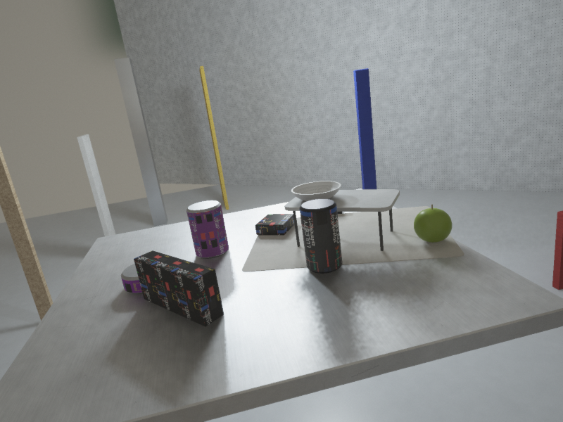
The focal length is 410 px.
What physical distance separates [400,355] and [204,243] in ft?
1.579

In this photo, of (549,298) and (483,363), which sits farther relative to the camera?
(483,363)

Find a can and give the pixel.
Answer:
(321, 235)

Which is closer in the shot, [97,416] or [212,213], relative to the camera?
[97,416]

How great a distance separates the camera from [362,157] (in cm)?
245.7

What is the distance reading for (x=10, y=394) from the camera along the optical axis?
0.524m

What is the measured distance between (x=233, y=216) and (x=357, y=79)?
1.515 meters

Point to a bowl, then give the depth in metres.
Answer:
(316, 189), 0.902 metres

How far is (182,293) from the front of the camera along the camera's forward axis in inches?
24.80

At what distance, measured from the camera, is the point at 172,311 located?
0.671m

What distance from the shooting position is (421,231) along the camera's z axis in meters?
0.776

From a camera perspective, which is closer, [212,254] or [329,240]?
[329,240]

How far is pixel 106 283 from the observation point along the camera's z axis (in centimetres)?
82.2

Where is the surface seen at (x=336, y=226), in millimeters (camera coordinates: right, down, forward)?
(95, 26, 713)

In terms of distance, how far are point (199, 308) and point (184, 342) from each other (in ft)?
0.170

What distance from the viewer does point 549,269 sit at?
86.96 inches

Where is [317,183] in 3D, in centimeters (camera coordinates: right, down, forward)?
(8.0, -6.2, 90.6)

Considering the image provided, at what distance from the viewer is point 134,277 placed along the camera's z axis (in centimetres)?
74.3

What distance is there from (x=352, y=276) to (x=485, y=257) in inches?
9.17

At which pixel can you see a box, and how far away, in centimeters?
(274, 224), 94.3 centimeters
